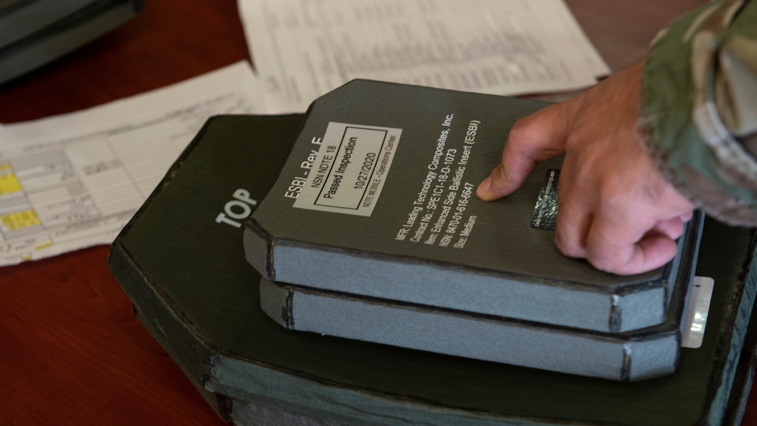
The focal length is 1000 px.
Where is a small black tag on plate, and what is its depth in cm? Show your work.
Position in the image: (546, 202)
Endpoints: (541, 228), (553, 168)
Apparent size = sqrt((553 - 541)^2 + (228 - 168)^2) = 61 px
Physical size ≈ 3.1 cm
Depth = focal length * physical size / apparent size = 1000 * 3.1 / 61 = 50.8 cm
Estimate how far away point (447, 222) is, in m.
0.50
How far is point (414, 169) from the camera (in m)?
0.53
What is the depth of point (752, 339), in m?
0.52
